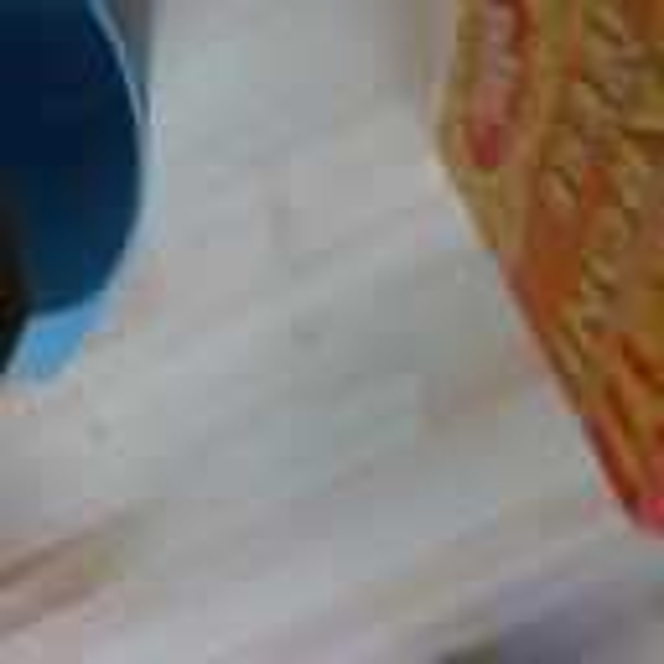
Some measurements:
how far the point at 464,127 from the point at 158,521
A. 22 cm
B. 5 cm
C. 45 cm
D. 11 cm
A.
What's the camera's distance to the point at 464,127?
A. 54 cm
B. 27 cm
B.
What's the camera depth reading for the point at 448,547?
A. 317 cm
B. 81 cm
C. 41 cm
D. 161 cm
C.
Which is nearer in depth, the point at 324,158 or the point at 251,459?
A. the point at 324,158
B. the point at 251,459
A.
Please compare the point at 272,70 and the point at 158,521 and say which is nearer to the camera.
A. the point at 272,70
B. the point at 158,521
A.
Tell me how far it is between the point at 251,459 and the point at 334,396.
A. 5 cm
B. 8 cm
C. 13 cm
A.
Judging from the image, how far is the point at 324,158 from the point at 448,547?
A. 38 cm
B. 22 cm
B.
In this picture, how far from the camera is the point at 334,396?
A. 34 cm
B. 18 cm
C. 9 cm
A.
